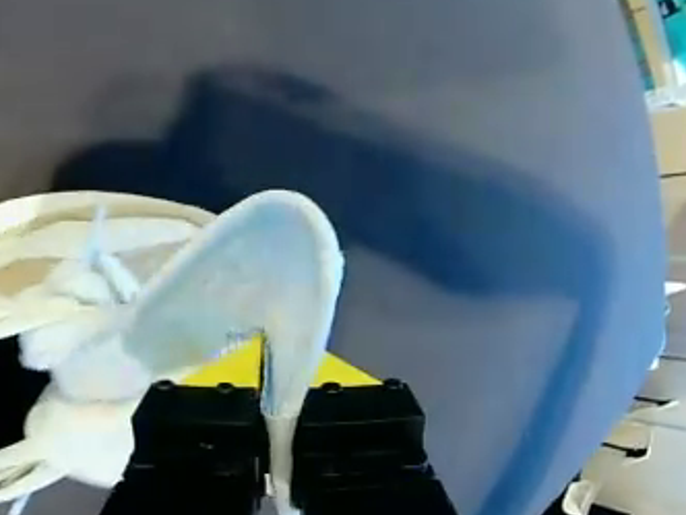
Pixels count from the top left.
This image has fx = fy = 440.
Estimate the distance from the camera to the point at (542, 472). About 0.414 m.
Check: the point at (414, 135) nearer than 0.1 m to camera? Yes or no? No.
Distance, the point at (567, 183) to the point at (414, 135)? About 0.212 m.
Quick one: the point at (149, 193) nearer the lens than the point at (645, 259)? Yes or no? Yes.
what is distance of the point at (162, 123) to the camera About 0.185 m.
In this picture, how far from the camera is the point at (447, 437)? About 0.310 m.
